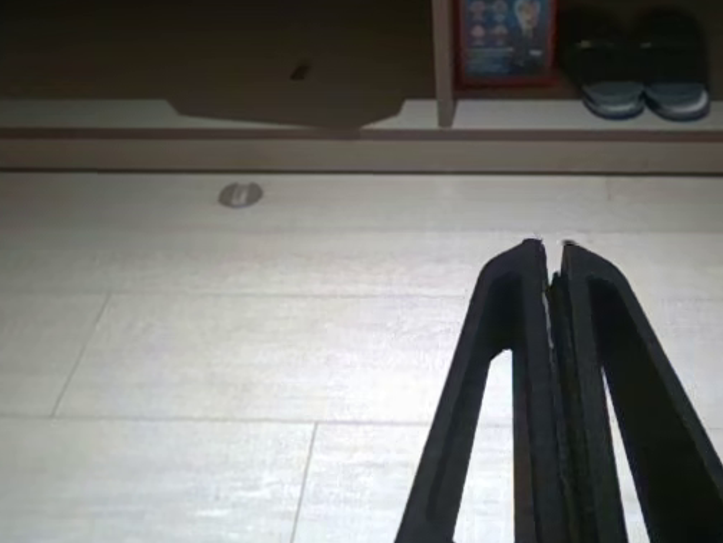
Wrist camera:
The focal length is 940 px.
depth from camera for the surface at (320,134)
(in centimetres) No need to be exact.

Roughly 128 centimetres.

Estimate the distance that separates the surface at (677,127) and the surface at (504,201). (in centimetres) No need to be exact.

Around 25 centimetres, point to point.

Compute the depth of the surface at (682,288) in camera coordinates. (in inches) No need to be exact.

Estimated at 42 inches.

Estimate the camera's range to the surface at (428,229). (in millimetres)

About 1208 millimetres.

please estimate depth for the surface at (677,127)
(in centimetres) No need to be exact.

Maybe 121 centimetres.

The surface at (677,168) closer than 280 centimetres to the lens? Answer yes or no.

Yes

